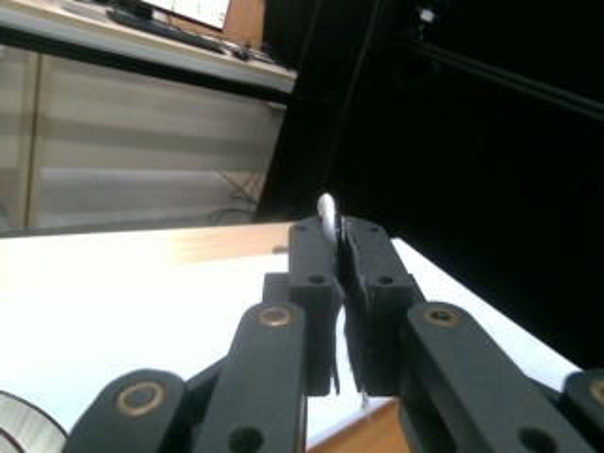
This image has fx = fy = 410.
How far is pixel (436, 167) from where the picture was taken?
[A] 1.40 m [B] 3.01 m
[A] 1.40 m
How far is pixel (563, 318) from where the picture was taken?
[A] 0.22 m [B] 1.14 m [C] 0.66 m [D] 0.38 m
[B] 1.14 m
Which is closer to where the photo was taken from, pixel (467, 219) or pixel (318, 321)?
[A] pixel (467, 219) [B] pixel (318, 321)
[B] pixel (318, 321)
